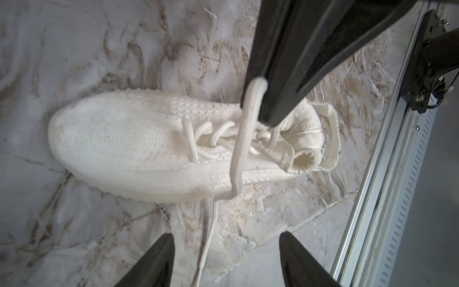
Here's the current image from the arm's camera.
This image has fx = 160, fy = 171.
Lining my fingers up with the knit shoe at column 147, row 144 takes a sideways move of 58 millimeters to the left.
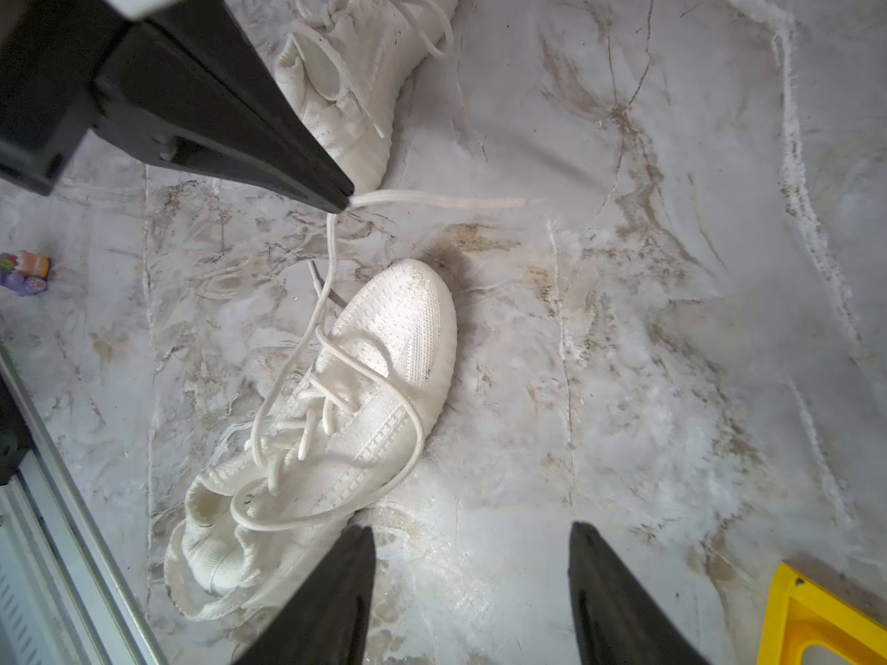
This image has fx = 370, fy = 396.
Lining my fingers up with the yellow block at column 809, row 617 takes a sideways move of 156 millimeters to the right.
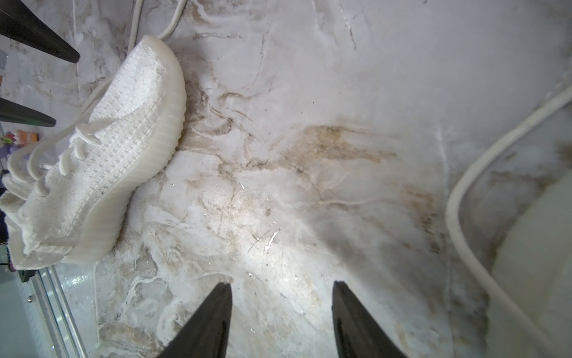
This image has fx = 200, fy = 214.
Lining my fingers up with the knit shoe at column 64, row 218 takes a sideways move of 189 millimeters to the left.
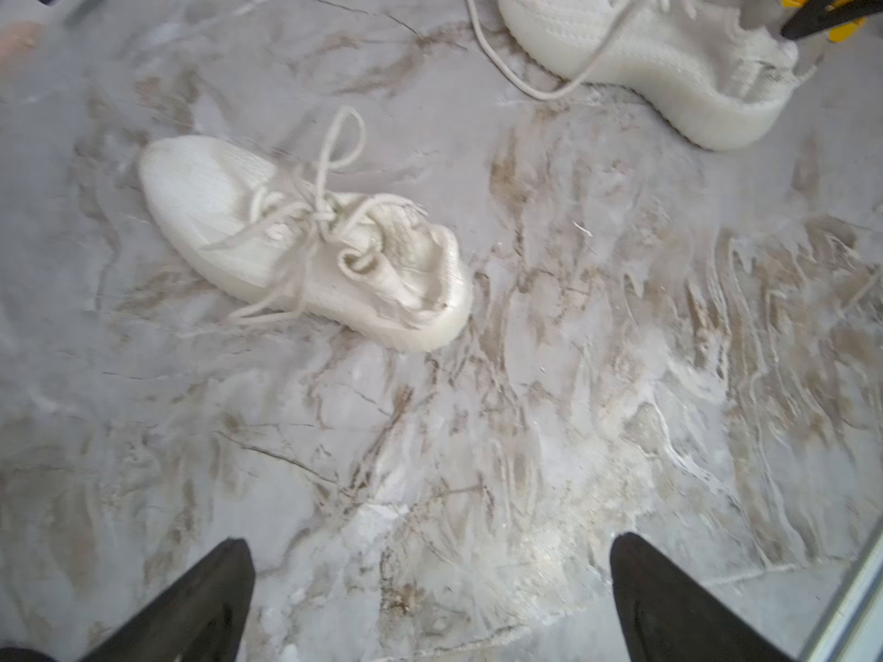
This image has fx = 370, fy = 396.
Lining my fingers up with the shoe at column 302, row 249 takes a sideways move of 78 millimeters to the left.
